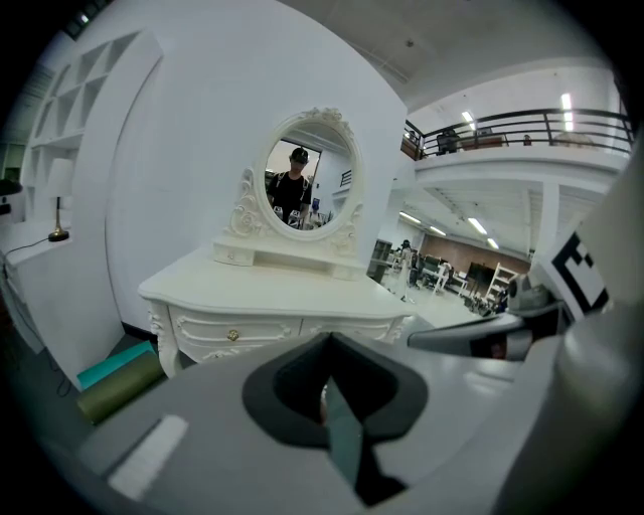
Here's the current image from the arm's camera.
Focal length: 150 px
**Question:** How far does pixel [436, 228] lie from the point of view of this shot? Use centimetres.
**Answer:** about 493.3 cm

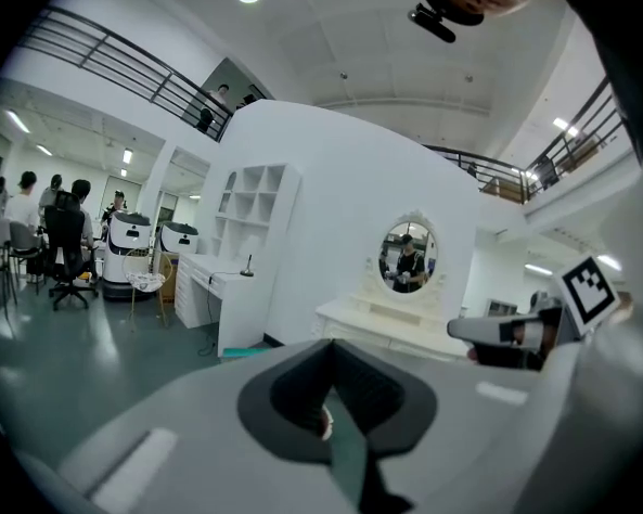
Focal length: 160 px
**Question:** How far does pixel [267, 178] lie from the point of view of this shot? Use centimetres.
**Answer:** about 155.7 cm

